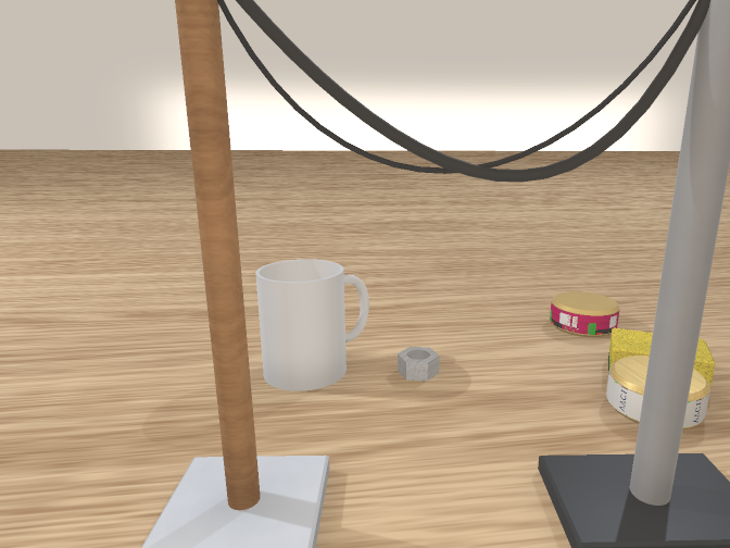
Q: what depth is the nut at (418, 368) at
A: 0.529 m
Q: Tell me the distance between the camera and the spot at (501, 547).
A: 0.320 m
Q: For my depth test, please say which of the spot at (559, 369) and the spot at (628, 372) is the farther object.
A: The spot at (559, 369)
Q: What's the camera's distance to the spot at (341, 319)?
A: 0.530 m
Q: What's the depth to the mug at (305, 322)?
A: 0.502 m
